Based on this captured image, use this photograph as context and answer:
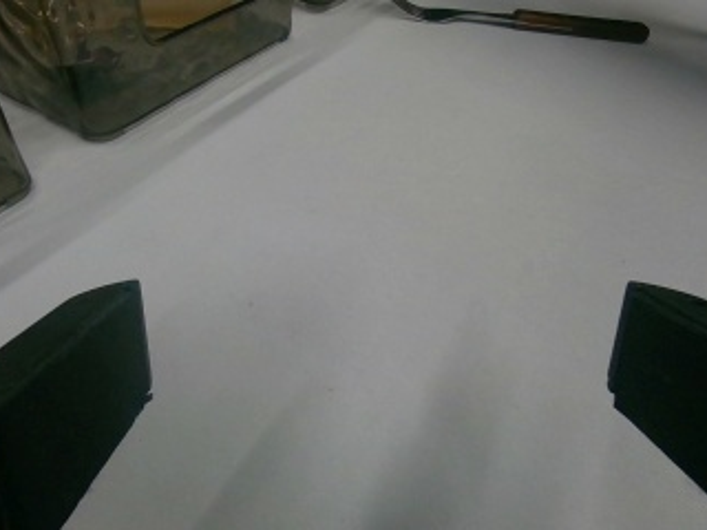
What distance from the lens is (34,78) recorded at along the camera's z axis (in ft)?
0.628

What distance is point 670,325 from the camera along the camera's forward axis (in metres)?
0.076

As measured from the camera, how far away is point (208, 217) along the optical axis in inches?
7.09

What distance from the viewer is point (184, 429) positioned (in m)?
0.127

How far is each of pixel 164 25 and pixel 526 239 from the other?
0.176 metres

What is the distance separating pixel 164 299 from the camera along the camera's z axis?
0.504 ft

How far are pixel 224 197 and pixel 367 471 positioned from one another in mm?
116

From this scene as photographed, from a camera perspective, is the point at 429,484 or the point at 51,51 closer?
the point at 429,484

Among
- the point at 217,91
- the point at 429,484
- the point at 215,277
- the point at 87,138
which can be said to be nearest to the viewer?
the point at 429,484

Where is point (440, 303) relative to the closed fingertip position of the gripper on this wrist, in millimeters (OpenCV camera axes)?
(25, 6, 54)

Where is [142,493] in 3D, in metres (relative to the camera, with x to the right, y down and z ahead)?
(-0.052, 0.056, 0.115)

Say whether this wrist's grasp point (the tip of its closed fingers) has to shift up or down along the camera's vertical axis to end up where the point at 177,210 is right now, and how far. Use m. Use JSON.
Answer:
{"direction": "up", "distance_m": 0.028}

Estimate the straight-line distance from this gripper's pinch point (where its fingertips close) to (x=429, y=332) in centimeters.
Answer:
5.2

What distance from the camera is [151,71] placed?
0.671ft

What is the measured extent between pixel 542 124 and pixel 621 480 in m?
0.184

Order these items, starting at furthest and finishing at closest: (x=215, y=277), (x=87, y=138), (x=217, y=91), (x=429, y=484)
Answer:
(x=217, y=91) > (x=87, y=138) > (x=215, y=277) > (x=429, y=484)

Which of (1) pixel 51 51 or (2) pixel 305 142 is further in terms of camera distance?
(2) pixel 305 142

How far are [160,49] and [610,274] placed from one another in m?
0.208

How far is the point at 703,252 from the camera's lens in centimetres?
20.5

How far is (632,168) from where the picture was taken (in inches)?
9.51

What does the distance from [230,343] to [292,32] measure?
8.79 inches

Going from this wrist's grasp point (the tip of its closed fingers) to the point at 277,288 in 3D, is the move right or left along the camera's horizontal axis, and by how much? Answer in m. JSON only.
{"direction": "left", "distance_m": 0.031}

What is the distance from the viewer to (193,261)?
0.165 meters

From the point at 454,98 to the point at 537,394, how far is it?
17.5cm

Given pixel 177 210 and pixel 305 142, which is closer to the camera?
pixel 177 210

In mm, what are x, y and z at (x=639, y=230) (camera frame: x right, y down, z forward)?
(123, -15, 210)

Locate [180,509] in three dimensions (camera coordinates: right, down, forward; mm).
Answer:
(-42, 59, 114)
